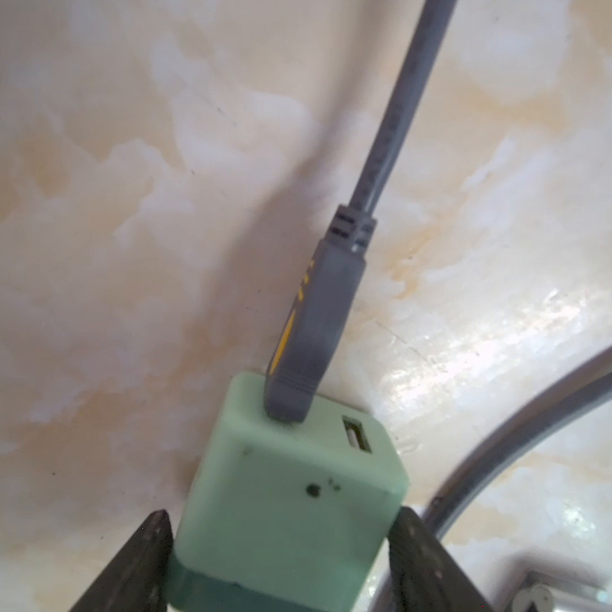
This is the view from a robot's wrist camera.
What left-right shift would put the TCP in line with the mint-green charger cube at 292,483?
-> 0.3 cm right.
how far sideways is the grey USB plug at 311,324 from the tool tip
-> 0.6 cm right.
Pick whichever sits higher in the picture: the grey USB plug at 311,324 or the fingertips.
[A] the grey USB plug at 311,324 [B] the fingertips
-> [A]
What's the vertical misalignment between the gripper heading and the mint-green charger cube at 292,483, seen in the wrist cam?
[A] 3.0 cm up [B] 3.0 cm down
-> [A]
